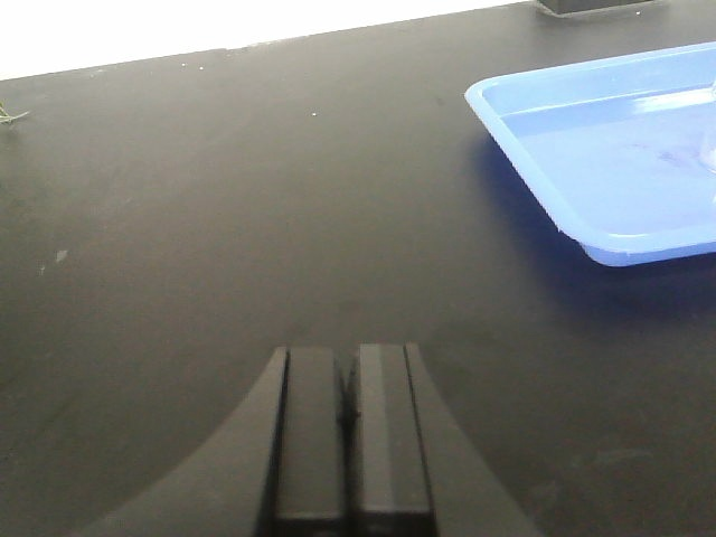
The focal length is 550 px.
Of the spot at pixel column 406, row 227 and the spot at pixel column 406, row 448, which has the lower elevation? The spot at pixel column 406, row 227
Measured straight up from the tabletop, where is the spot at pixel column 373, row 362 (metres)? 0.139 m
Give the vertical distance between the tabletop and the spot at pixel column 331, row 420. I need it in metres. 0.141 m
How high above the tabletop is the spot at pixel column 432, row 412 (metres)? 0.140 m
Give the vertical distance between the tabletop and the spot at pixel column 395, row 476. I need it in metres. 0.146 m
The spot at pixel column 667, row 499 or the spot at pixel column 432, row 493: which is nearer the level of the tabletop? The spot at pixel column 667, row 499
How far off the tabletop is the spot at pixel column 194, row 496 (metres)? 0.155 m
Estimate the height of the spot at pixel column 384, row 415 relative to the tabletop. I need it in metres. 0.142 m
